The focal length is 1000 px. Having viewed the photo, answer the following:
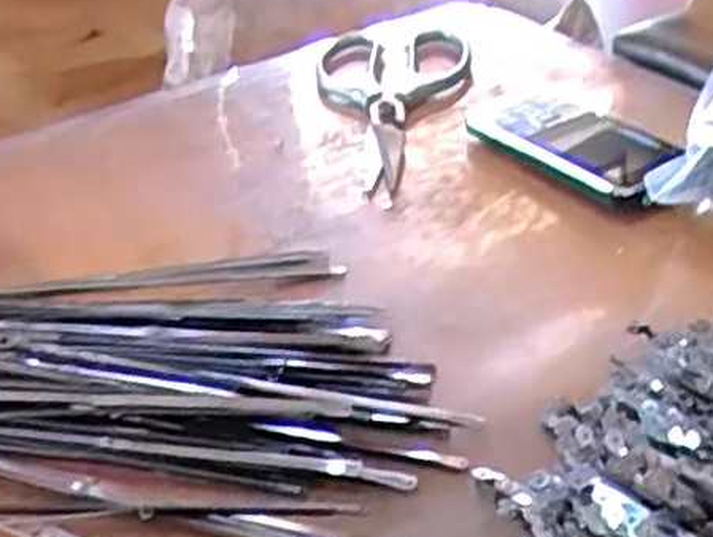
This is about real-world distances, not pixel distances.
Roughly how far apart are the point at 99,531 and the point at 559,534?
150 millimetres

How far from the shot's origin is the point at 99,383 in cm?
38.3

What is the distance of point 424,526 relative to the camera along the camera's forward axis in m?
0.323

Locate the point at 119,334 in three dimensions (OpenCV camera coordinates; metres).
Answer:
(-0.096, 0.027, 0.409)

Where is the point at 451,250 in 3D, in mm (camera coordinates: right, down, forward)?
(44, -8, 463)

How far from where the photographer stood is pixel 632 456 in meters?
0.287

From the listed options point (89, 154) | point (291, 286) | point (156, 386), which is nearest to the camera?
point (156, 386)

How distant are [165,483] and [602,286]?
20.1cm

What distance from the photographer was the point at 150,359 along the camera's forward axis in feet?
1.293

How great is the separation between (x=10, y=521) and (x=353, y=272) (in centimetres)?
18.1

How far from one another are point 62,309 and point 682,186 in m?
0.274

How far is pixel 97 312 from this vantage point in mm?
423

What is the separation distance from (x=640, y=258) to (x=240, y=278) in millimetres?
179

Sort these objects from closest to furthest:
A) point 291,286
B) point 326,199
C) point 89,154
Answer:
point 291,286 < point 326,199 < point 89,154

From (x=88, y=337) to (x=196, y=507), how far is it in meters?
0.108

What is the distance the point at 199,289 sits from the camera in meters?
0.437

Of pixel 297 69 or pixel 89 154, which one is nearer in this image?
pixel 89 154

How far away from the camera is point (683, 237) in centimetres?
45.7

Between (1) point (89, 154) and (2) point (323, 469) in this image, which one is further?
(1) point (89, 154)

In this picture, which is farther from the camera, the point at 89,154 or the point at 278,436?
the point at 89,154

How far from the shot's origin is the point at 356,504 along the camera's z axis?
12.93 inches

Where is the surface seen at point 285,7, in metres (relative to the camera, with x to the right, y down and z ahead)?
(-0.072, -0.262, 1.002)

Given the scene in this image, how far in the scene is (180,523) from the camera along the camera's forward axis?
32.7 centimetres
